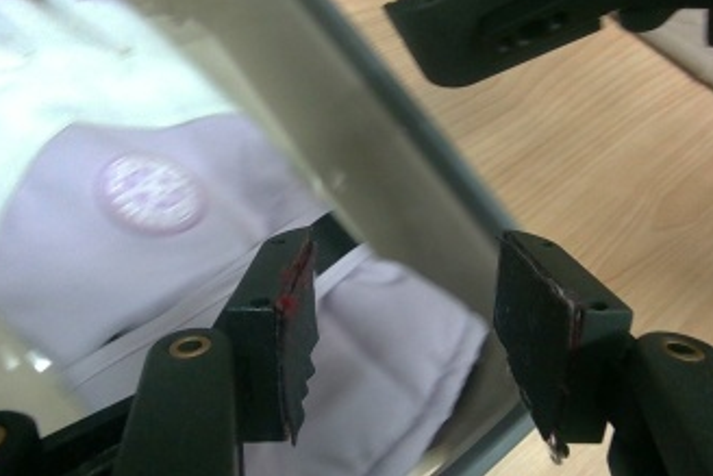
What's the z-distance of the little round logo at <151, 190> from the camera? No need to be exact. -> 0.14 metres.
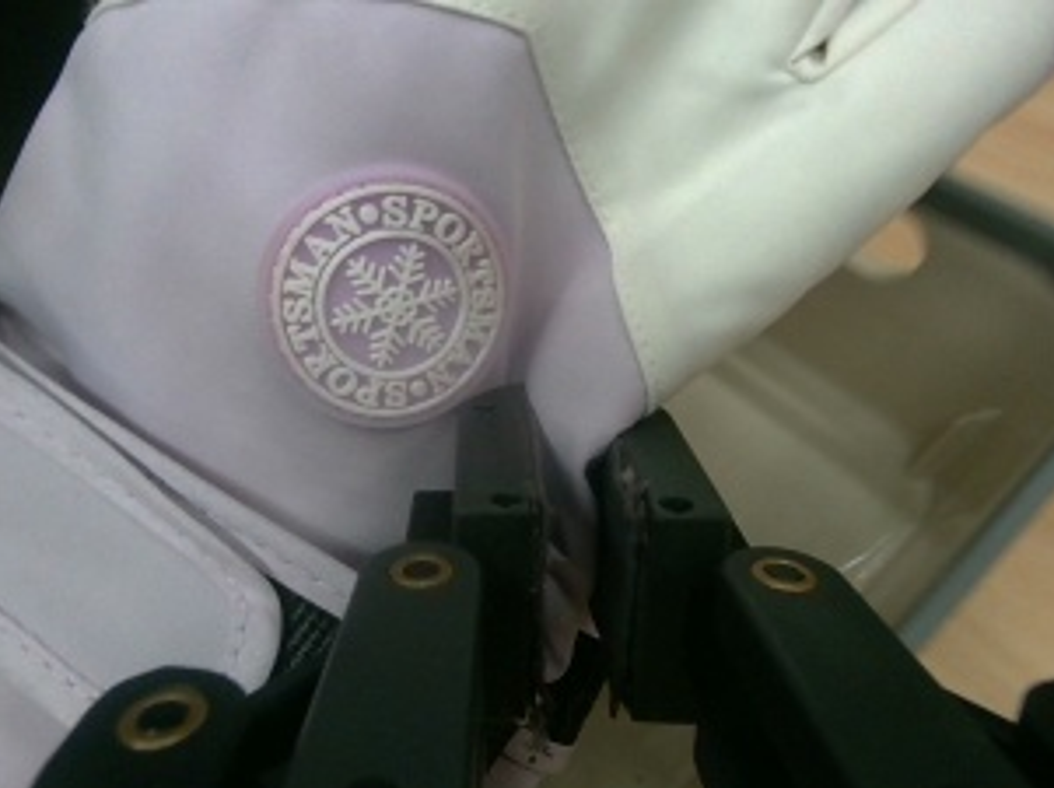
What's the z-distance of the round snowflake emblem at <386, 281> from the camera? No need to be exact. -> 0.10 metres.
